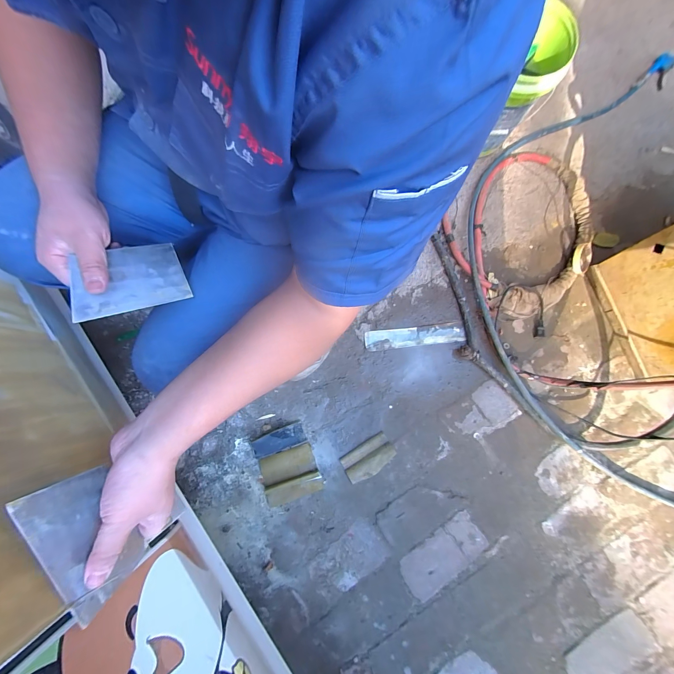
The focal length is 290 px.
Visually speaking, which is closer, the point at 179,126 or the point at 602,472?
the point at 179,126

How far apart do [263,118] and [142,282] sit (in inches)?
11.30

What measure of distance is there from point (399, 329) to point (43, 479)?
0.744m

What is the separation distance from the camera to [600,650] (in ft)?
2.199

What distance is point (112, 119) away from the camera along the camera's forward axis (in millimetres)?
377

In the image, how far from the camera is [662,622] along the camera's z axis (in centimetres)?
68.8

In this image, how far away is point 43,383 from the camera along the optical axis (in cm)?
36.7

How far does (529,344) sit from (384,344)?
43.2 cm

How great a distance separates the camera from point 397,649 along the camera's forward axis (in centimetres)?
65.9

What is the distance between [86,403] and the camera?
397 millimetres

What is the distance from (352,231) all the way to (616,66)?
1457mm

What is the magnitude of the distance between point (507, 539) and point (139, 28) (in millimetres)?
1037

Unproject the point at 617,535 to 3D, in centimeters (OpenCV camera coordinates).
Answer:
(71.2, 50.3, 73.4)

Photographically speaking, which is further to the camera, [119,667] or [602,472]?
[602,472]

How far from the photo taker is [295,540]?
27.89 inches

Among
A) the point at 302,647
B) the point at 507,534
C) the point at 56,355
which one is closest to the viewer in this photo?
the point at 56,355

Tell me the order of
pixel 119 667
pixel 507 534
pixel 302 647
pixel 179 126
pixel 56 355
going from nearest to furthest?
pixel 179 126 → pixel 119 667 → pixel 56 355 → pixel 302 647 → pixel 507 534

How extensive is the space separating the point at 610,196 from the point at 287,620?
1.489 metres

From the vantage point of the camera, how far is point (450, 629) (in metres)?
0.674

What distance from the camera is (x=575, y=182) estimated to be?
0.884 meters

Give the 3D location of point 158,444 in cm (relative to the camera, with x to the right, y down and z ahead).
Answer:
(-17.1, 10.3, 27.8)

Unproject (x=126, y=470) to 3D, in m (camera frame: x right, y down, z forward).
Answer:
(-0.192, 0.122, 0.265)
